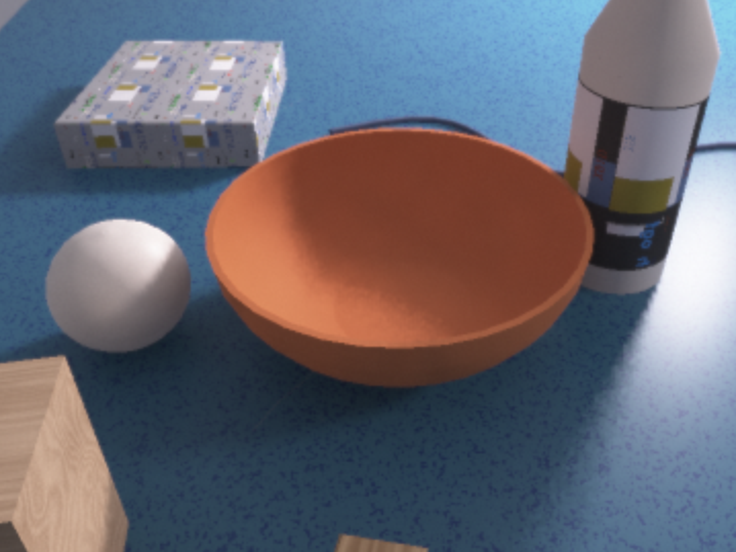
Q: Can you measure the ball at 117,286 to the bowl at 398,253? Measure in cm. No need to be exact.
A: About 14 cm.
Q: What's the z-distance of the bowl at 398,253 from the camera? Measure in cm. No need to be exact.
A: About 37 cm.
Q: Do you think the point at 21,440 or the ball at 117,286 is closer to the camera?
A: The point at 21,440.
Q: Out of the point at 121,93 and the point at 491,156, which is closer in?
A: The point at 491,156.
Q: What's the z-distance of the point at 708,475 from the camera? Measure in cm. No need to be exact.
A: About 26 cm.
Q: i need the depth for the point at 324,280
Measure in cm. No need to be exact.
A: About 35 cm.
